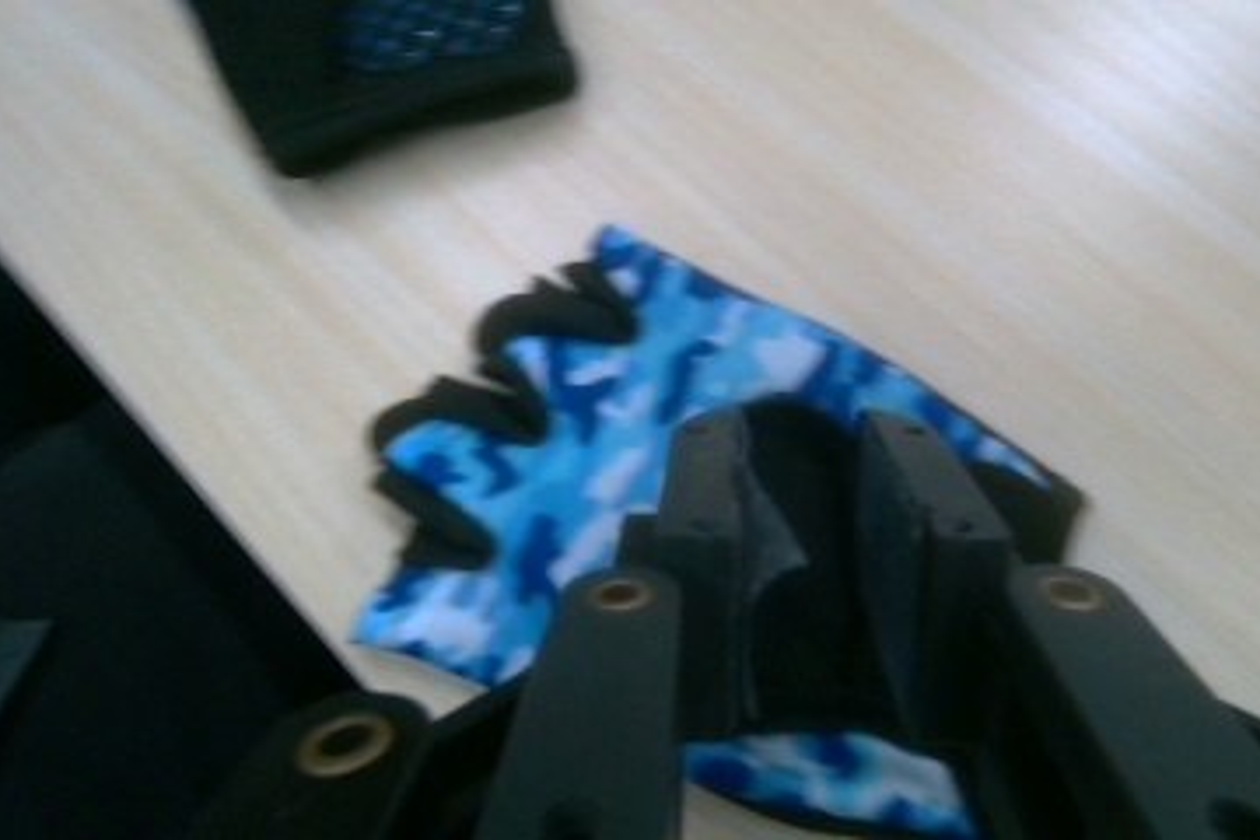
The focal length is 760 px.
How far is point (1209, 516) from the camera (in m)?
0.154
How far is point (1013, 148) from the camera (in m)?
0.184
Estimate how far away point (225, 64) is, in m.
0.159
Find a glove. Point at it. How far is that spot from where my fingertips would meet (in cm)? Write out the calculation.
Where the fingertips would meet: pixel (786, 464), depth ≈ 11.2 cm
Glove: pixel (348, 71), depth ≈ 16.2 cm
Forward = object depth - fingertip depth = 16.2 - 11.2 = 5.0 cm
Right of the fingertips ≈ -9.0 cm
Down from the fingertips ≈ -8.1 cm
Straight-line distance = sqrt(forward^2 + right^2 + down^2) = sqrt(5.0^2 + (-9.0)^2 + (-8.1)^2) = 13.1 cm
